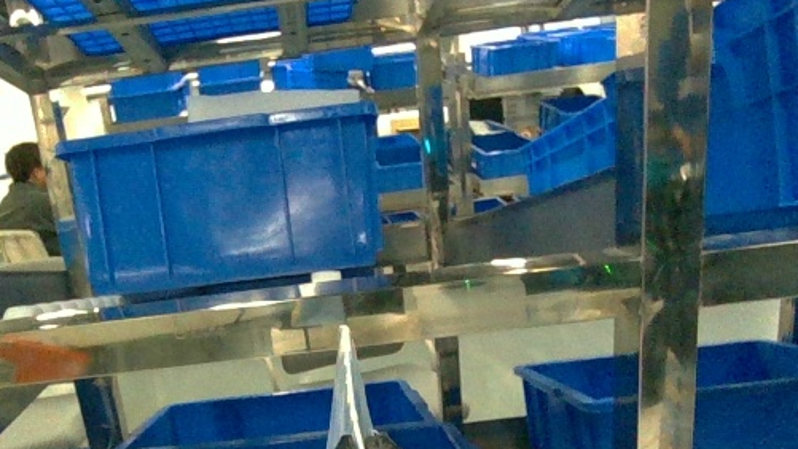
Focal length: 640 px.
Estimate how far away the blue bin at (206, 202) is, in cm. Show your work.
Actual size ≈ 32.2 cm
Opposite edges: (78, 219), (372, 182)
Size in pixels = sqrt((372 - 78)^2 + (219 - 182)^2) = 296 px
Distance = focal length * actual size / size in pixels = 640 * 32.2 / 296 = 69.6 cm
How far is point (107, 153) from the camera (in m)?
0.68
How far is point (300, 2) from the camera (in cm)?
85.2
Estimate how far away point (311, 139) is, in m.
0.68
